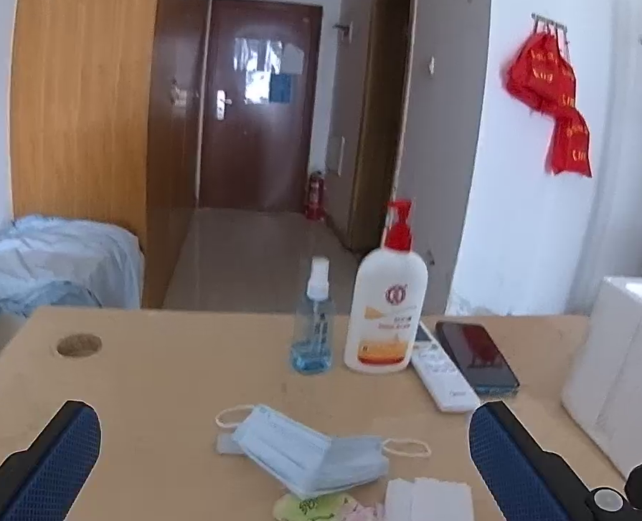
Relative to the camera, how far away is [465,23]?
1.66 m

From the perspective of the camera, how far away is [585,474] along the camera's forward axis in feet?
1.13

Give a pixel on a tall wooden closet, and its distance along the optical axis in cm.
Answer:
(109, 57), 136.9 cm

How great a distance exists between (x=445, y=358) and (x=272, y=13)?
3977 mm

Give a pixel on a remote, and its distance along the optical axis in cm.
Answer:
[440, 378], 46.7 cm

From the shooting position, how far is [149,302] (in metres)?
1.75

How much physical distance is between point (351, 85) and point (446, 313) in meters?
2.20

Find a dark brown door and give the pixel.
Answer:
(256, 107)

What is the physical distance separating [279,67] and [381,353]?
3.85 metres

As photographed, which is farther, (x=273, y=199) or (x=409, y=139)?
(x=273, y=199)

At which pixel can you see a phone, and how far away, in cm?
(476, 358), 52.5 cm

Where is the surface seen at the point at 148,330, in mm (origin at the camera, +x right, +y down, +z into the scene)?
(-219, 88, 527)

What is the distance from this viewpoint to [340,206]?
11.860 ft

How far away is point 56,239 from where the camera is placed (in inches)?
54.52

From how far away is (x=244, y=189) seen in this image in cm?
413.4

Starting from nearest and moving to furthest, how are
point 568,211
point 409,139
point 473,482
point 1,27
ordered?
point 473,482 → point 1,27 → point 568,211 → point 409,139

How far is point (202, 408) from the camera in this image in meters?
0.40

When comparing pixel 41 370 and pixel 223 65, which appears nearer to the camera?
pixel 41 370

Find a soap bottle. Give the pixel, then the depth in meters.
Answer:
(386, 312), 0.465 meters

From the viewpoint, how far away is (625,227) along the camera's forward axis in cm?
194.9

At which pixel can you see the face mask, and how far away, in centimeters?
[310,449], 29.6 centimeters

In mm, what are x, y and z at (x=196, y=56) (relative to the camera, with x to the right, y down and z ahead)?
(-887, -1511, 2906)

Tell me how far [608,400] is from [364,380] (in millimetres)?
279
